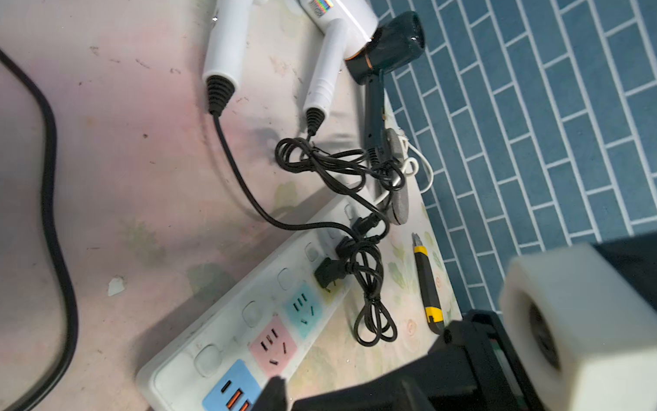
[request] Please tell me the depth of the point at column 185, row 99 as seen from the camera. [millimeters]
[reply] 258
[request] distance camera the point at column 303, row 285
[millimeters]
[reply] 261
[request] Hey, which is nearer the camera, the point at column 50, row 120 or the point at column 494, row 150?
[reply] point at column 50, row 120
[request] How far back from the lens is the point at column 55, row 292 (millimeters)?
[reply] 168
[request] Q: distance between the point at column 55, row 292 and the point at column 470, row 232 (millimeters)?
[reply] 644
